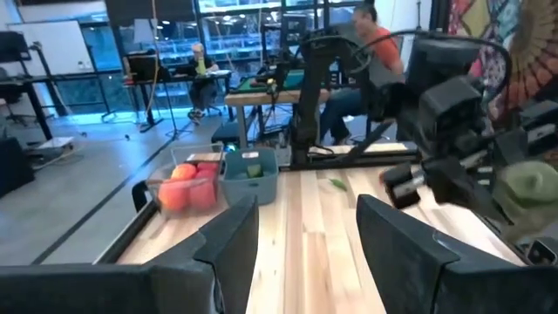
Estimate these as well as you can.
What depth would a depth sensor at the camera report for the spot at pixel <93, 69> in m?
4.44
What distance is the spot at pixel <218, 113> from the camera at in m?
4.71
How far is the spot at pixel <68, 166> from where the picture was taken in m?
3.35
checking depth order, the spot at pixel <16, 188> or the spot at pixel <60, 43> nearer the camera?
spot at pixel <16, 188>
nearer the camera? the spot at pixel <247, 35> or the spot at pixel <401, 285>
spot at pixel <401, 285>
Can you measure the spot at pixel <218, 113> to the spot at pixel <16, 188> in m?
2.70
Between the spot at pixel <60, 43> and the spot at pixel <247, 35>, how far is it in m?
2.87
